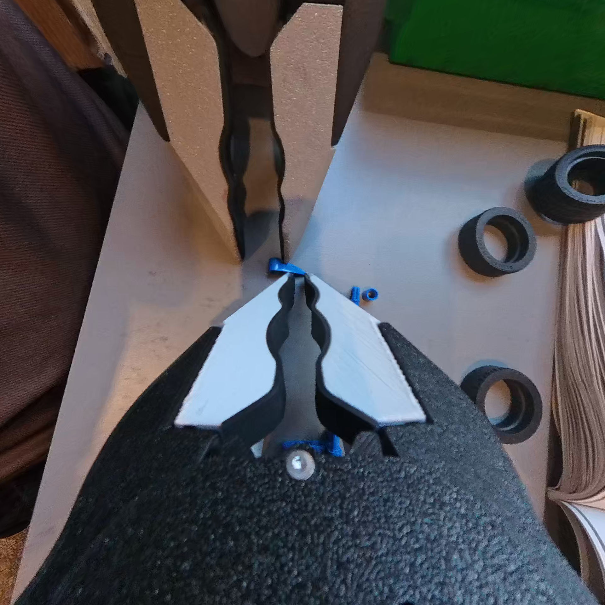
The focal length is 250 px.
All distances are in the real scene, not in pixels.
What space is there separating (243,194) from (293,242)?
0.051m

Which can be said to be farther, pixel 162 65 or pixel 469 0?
pixel 469 0

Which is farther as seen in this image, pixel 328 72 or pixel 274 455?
pixel 274 455

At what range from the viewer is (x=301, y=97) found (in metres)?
0.097

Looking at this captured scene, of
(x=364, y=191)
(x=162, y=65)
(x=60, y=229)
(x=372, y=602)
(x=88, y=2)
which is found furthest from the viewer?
(x=88, y=2)

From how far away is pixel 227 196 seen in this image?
0.119 metres

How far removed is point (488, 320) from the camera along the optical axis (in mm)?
165

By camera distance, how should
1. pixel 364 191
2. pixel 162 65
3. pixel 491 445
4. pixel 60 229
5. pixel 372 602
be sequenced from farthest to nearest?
pixel 364 191, pixel 60 229, pixel 162 65, pixel 491 445, pixel 372 602

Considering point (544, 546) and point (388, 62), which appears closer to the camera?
point (544, 546)

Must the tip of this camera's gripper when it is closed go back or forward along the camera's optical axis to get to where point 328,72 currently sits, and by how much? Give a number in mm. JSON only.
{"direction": "back", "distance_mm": 60}

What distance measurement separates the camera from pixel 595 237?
16.4 cm

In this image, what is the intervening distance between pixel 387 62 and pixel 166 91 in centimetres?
16.5

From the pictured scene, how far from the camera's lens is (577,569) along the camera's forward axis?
0.152m

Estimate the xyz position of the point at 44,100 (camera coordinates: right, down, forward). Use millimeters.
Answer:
(-123, -96, 121)

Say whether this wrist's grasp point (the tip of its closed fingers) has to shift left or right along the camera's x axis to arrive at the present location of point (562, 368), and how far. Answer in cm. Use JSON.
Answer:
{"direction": "right", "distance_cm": 16.5}

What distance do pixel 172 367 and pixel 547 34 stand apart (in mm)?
269

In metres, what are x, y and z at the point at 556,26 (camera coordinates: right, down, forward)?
(0.147, -0.160, 0.147)

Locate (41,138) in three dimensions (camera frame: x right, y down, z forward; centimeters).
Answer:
(-12.2, -7.7, 11.9)

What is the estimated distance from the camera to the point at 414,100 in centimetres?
17.8

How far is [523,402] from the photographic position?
0.153 meters

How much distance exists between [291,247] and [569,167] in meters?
0.183

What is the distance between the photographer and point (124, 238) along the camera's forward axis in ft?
0.484

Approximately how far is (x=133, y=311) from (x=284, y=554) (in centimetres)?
14.3

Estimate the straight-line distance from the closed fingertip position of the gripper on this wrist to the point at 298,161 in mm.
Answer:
64

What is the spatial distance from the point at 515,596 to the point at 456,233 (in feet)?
0.576

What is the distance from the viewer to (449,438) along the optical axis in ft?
0.198

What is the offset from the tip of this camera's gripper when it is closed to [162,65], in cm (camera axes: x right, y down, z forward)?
(-5.0, -7.1, -6.2)
